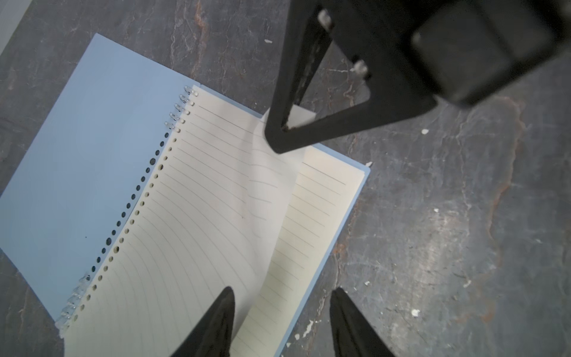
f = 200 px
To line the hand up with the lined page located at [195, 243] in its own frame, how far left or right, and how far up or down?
left: 8.2 cm / down: 4.4 cm
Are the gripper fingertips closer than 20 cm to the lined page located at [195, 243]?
yes
